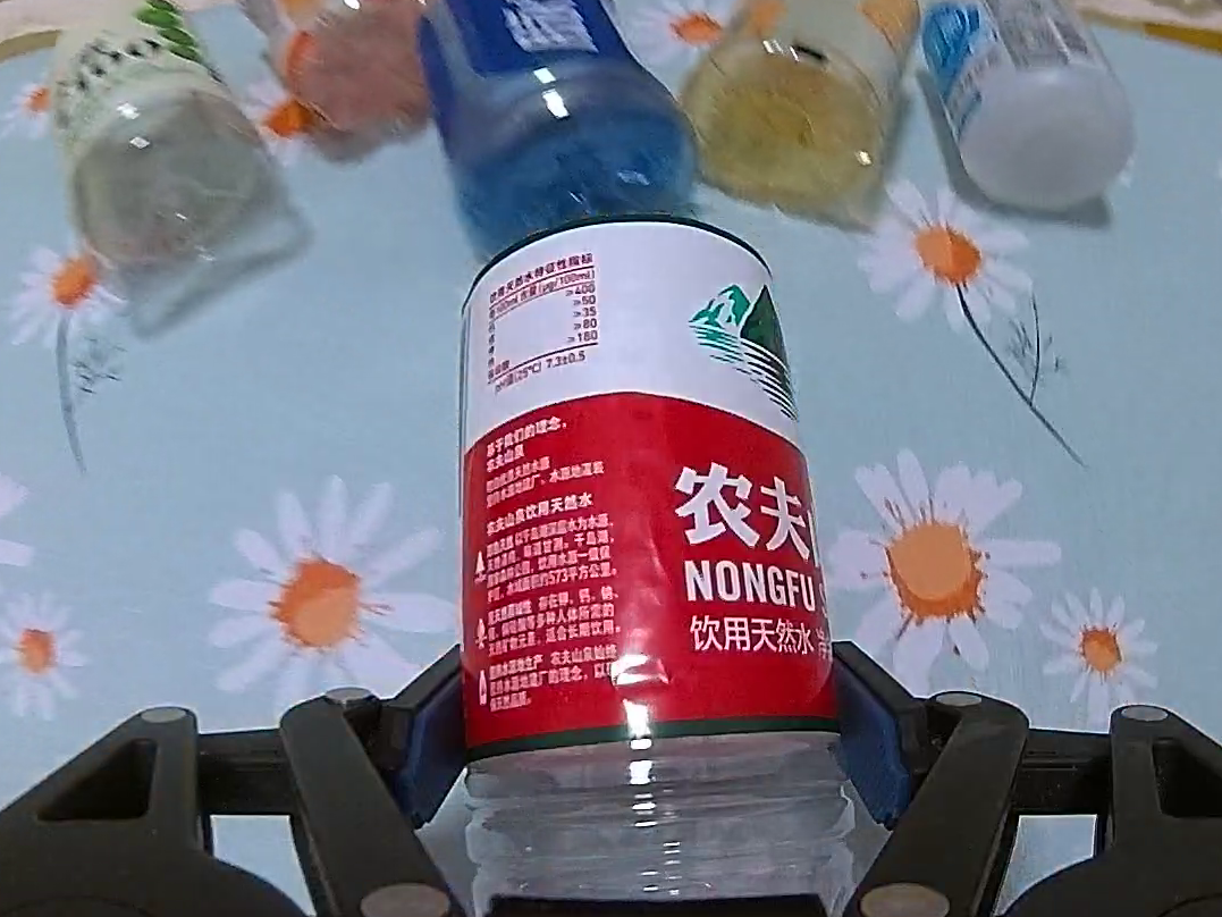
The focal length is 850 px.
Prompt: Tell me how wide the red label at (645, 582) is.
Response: 5 centimeters

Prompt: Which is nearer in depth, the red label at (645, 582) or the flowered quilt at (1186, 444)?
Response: The red label

